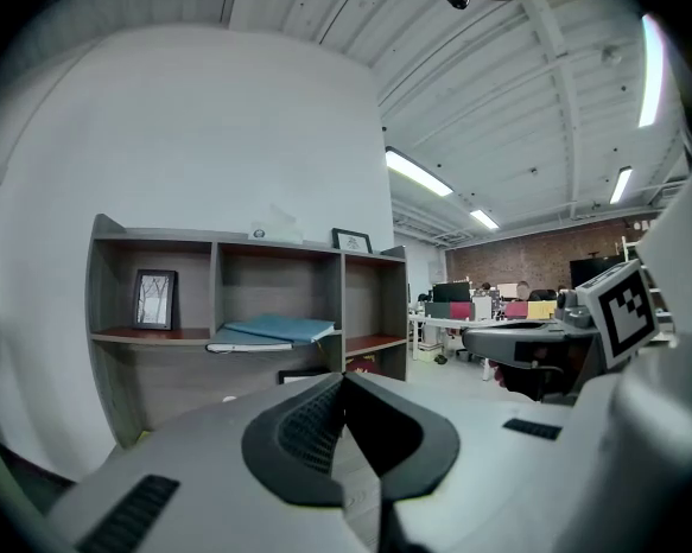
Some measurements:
In camera coordinates, the spot at pixel x=436, y=240 has a depth of 4.5 m.
The spot at pixel x=277, y=247 is at a depth of 0.4 m.
Between the spot at pixel x=293, y=321 and the spot at pixel x=432, y=374, the one closer to the camera is the spot at pixel x=293, y=321.
